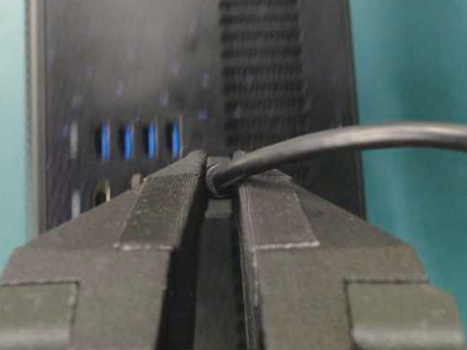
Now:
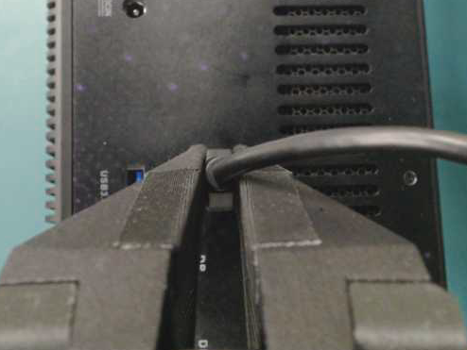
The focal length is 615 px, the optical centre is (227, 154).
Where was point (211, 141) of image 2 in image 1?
[165, 99]
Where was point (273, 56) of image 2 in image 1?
[218, 26]
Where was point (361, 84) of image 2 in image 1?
[294, 49]
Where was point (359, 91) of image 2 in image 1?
[293, 55]
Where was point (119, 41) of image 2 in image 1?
[85, 14]
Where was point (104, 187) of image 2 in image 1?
[74, 139]
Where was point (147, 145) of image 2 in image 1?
[110, 103]
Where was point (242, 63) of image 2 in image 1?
[191, 32]
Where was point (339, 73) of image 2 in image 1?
[275, 40]
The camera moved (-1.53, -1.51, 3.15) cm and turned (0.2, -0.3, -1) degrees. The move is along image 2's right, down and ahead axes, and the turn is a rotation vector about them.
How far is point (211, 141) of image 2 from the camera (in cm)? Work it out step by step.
In image 1: (165, 99)
Lens distortion: small
Corrected for the turn = (165, 99) rotated by (-0.2, 0.3, 1) degrees = (169, 100)
Shift in x = 169 - 211 = -42 px
Pixels from centre = 169 - 227 = -58 px
Depth = (focal length · move right - pixels from centre · move ahead) / shift = (615 · (-1.53) - (-58) · 3.15) / (-42) = (-940.95 - (-182.7)) / (-42) = -758.25 / (-42) = 18.1 cm
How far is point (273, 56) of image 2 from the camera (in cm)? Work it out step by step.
In image 1: (218, 26)
Lens distortion: small
Corrected for the turn = (218, 26) rotated by (-0.2, 0.3, 1) degrees = (223, 28)
Shift in x = 223 - 273 = -50 px
Pixels from centre = 223 - 227 = -4 px
Depth = (focal length · move right - pixels from centre · move ahead) / shift = (615 · (-1.53) - (-4) · 3.15) / (-50) = (-940.95 - (-12.6)) / (-50) = -928.35 / (-50) = 18.6 cm
